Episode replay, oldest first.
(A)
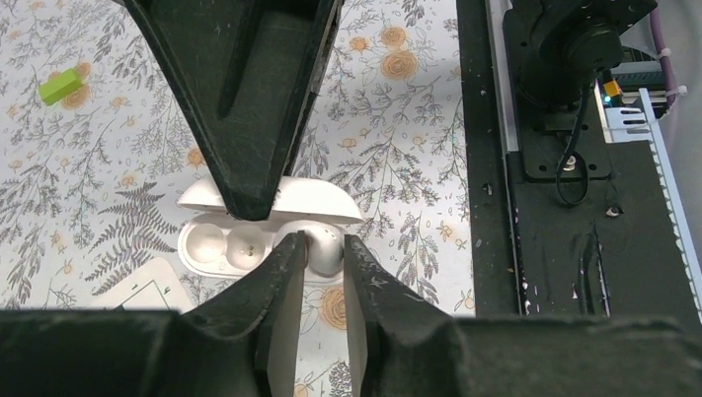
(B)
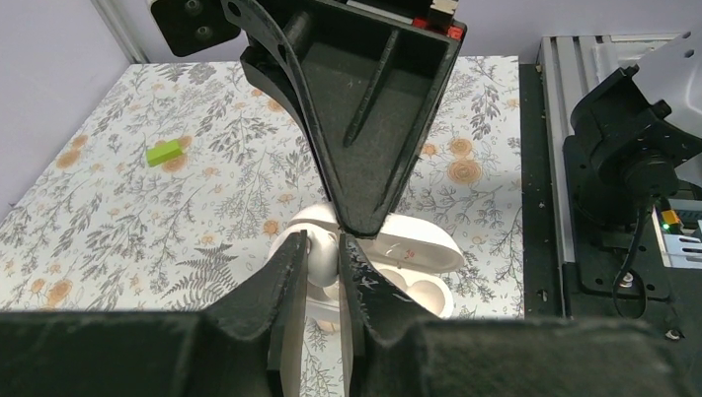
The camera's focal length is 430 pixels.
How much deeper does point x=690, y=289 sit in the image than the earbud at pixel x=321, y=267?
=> 24.7 cm
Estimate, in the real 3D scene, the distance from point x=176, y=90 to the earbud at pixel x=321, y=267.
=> 68.6 cm
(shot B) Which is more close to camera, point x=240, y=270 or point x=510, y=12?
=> point x=240, y=270
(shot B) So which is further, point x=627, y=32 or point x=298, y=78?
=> point x=627, y=32
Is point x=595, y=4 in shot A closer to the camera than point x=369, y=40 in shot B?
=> no
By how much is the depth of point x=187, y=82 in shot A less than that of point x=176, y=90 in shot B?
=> 59.3 cm
